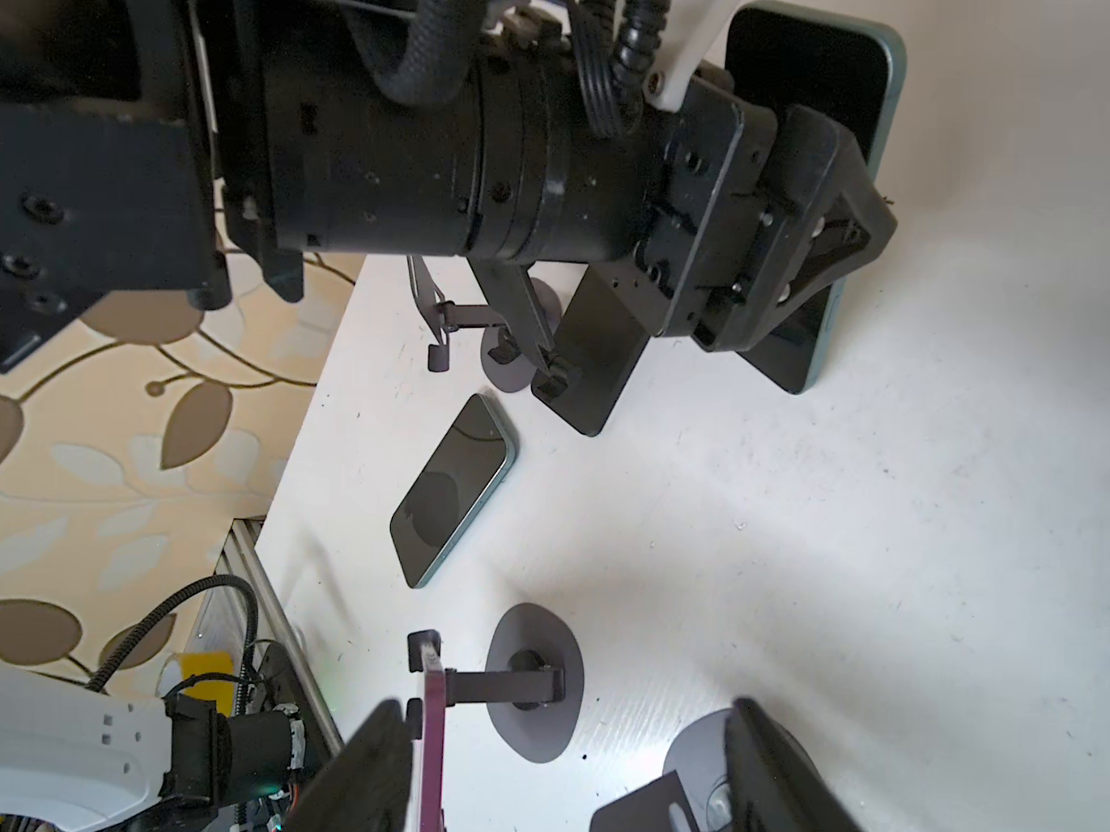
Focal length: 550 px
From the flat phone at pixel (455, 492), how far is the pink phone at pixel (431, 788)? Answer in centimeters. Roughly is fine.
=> Roughly 25 centimeters.
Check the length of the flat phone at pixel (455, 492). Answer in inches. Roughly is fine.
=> Roughly 6 inches at its longest.
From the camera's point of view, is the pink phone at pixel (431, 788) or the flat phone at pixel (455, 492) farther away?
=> The flat phone is deeper.
